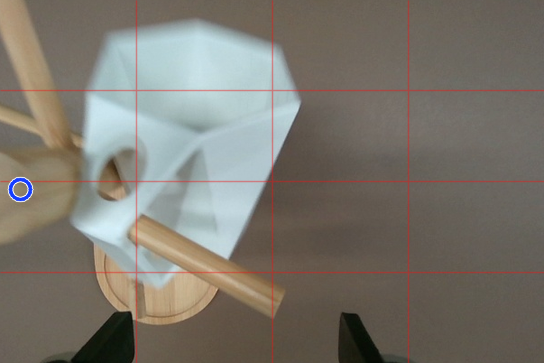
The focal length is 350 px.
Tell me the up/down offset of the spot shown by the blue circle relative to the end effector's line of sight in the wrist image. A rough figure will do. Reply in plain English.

Should be 7 cm up.

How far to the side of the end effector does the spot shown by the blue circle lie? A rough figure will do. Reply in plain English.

It's 5 cm to the left.

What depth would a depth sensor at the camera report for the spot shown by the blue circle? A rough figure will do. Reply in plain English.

Approximately 9 cm.

